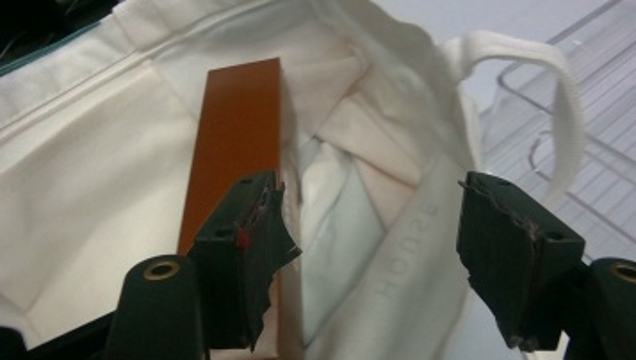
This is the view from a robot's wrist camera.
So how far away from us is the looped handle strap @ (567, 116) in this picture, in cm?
It's 16.3 cm away.
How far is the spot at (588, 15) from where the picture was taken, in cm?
35.2 cm from the camera.
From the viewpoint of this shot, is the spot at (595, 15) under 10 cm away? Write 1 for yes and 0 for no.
0
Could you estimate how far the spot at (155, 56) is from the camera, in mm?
It's roughly 263 mm from the lens.
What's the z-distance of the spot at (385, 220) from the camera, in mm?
Approximately 235 mm.
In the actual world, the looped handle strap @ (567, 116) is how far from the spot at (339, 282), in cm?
roughly 14.3 cm
